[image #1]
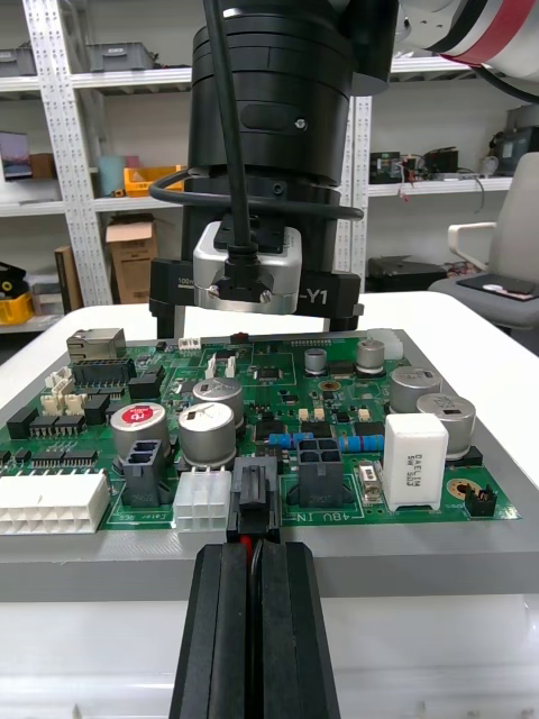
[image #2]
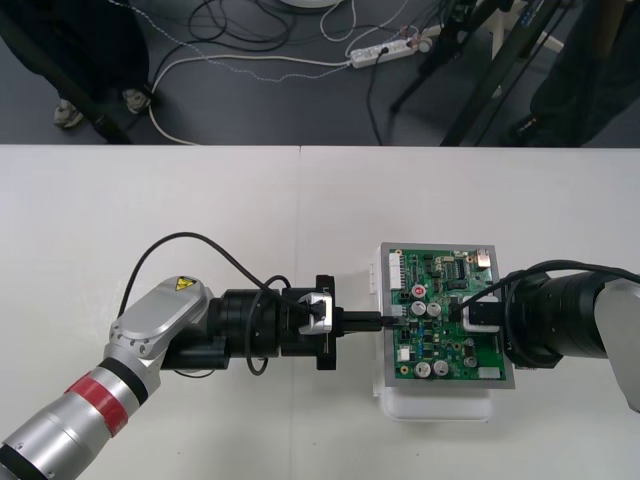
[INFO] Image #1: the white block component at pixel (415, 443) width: 16 mm
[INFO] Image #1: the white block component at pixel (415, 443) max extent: 25 mm
